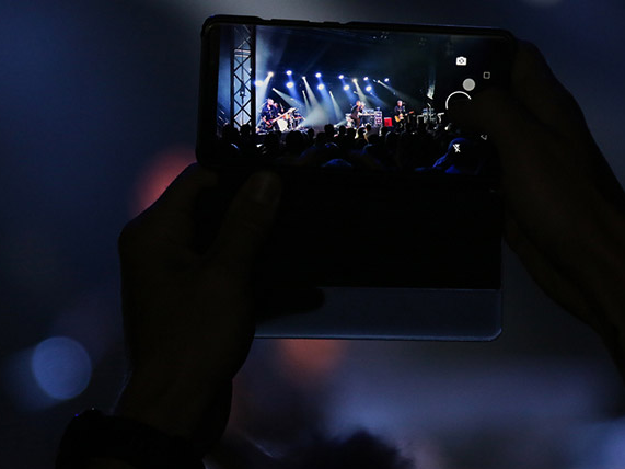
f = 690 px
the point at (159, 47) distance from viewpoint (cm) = 39.9
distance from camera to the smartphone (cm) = 33.7
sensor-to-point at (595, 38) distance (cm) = 41.0
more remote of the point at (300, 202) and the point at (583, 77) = point at (583, 77)
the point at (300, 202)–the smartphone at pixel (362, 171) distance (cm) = 3.4
